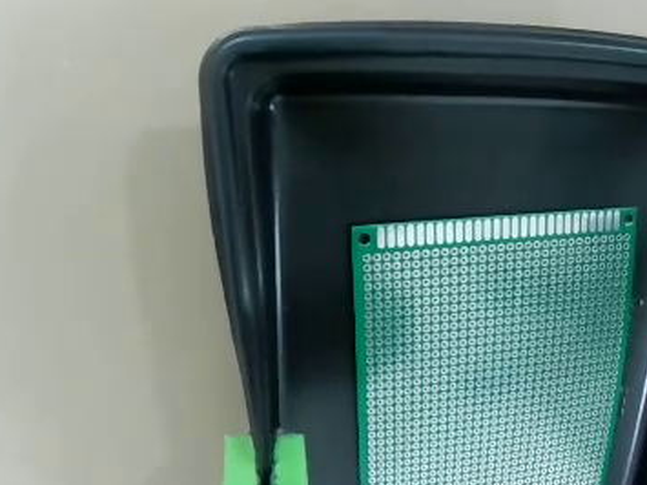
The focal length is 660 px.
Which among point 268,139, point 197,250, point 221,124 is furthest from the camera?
point 197,250

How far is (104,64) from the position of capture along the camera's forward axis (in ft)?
0.493

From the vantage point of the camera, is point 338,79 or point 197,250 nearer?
point 338,79

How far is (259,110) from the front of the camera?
0.136 metres

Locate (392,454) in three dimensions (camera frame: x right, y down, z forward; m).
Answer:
(0.019, 0.057, 0.169)

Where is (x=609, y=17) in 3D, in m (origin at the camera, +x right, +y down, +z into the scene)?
(0.077, -0.060, 0.159)

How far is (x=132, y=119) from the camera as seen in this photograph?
0.154 meters

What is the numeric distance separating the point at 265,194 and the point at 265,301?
0.076 ft

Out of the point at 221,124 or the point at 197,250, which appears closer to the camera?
the point at 221,124

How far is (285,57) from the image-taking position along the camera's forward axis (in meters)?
0.118

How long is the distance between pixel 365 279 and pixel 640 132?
7.9 cm

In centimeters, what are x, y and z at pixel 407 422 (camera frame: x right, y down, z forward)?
(2.3, 4.7, 16.8)

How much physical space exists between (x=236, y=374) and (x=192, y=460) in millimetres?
31

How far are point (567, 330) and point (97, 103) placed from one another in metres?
0.134

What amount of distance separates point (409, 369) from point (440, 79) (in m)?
0.071

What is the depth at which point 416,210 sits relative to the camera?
15.0 cm

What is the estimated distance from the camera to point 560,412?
0.182 m

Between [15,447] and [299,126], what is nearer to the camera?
[299,126]

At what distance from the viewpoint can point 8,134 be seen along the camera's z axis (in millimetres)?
152

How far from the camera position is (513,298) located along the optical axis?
0.158m

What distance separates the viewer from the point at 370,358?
0.160m

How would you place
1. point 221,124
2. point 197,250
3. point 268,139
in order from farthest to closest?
point 197,250 > point 268,139 > point 221,124

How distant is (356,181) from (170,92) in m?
0.050
